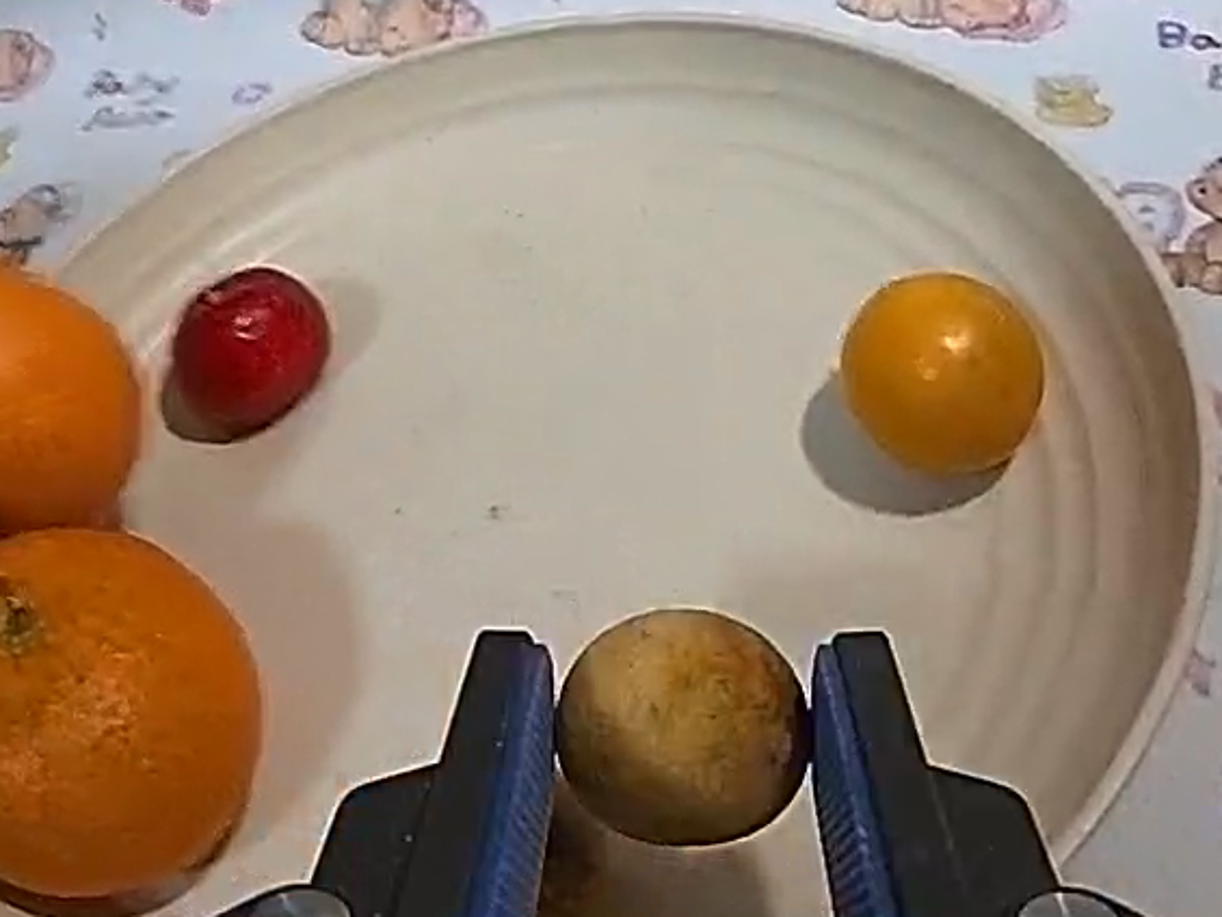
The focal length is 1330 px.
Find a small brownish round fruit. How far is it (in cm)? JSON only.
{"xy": [684, 725], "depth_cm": 11.4}
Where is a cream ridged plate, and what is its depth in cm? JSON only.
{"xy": [1117, 256], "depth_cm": 18.4}
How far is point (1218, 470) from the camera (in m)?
0.15
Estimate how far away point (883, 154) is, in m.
0.22
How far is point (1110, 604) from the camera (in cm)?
15.7
